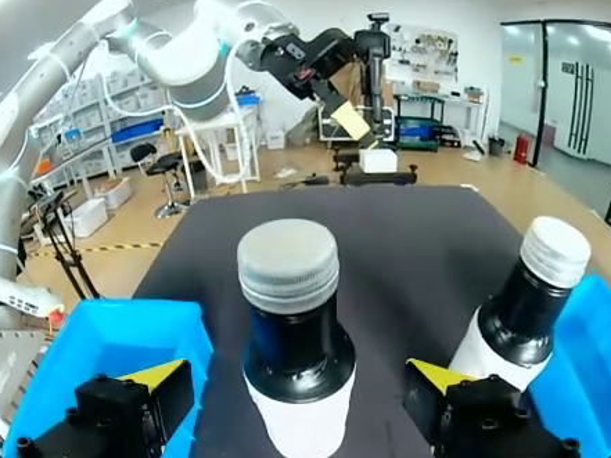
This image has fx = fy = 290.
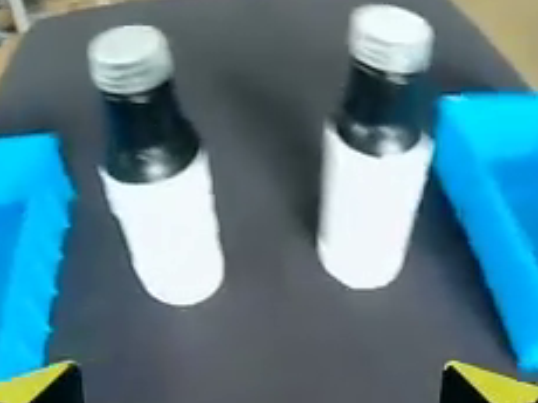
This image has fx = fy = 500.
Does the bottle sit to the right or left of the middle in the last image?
left
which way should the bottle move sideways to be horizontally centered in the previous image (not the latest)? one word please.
left
